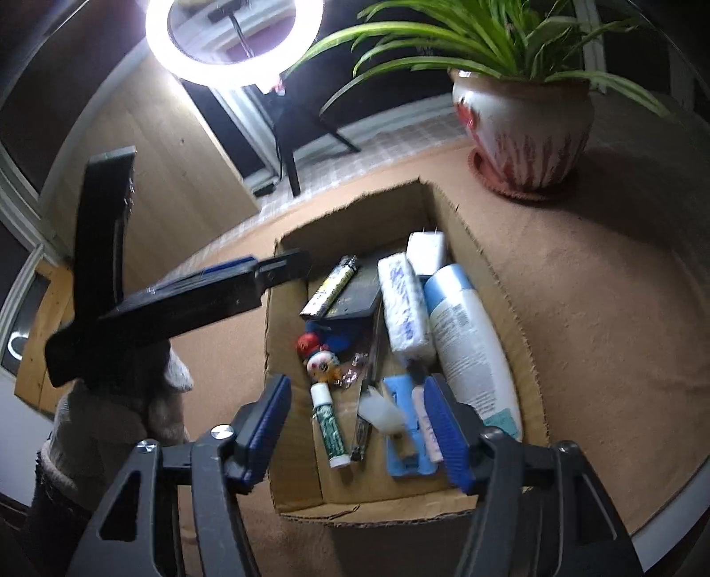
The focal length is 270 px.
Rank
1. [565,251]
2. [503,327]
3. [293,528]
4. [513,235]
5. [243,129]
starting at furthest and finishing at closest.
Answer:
[243,129]
[513,235]
[565,251]
[293,528]
[503,327]

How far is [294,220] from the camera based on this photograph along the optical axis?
0.399 meters

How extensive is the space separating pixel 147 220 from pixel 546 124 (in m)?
0.672

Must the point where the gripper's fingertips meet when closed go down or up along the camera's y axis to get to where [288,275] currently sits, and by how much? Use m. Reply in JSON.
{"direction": "up", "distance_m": 0.057}

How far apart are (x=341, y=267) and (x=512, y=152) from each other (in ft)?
0.693

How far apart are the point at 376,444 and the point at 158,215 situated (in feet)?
1.872

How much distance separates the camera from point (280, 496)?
0.478 ft

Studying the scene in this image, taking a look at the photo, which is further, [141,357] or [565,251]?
[565,251]

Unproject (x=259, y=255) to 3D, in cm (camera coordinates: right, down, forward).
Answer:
(-14.5, -7.9, 39.0)

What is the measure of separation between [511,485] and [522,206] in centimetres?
29.9

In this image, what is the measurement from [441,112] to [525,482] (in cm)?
60.8

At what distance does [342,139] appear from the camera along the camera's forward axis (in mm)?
428

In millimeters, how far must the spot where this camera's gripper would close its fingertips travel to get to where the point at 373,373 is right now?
91

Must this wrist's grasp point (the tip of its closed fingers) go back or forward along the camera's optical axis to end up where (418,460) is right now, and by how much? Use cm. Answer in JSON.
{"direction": "forward", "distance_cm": 3.8}

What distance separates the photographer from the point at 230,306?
0.389ft

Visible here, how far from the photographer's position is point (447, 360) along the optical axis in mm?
182

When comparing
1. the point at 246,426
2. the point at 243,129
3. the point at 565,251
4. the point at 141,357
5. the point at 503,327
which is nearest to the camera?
the point at 246,426

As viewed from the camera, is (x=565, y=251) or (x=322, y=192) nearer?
(x=565, y=251)

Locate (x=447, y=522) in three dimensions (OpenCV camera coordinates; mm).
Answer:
(66, 155, 146)

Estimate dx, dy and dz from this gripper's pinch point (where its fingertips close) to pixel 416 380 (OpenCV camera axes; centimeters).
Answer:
(4.1, 1.5, 5.8)

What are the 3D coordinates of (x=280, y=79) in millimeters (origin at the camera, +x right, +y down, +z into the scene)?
(-119, -359, 305)

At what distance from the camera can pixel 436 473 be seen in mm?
164

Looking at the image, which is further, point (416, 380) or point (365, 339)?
point (365, 339)

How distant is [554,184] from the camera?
232 millimetres

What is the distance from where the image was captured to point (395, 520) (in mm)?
111

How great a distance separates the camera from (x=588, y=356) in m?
0.160

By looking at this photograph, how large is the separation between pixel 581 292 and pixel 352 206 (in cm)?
23.6
